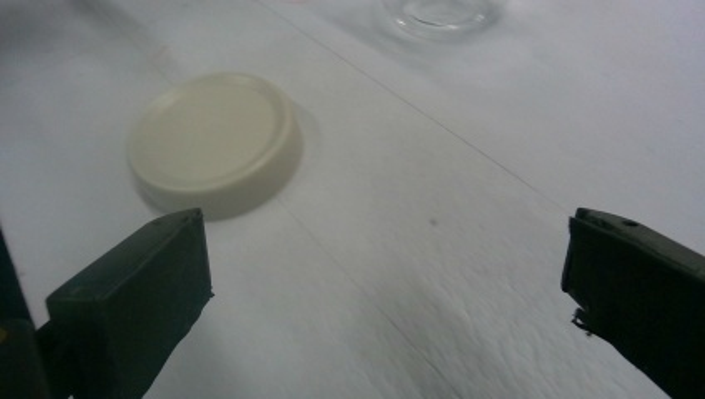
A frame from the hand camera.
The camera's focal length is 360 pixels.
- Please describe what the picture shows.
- The picture shows a round lid-like object resting on a pale surface, with part of a clear object behind it and two gripper fingers at the sides.
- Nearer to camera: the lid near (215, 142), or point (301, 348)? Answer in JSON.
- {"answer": "point (301, 348)"}
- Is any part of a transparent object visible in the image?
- Yes, at the top edge.
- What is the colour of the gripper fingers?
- The gripper fingers are black.
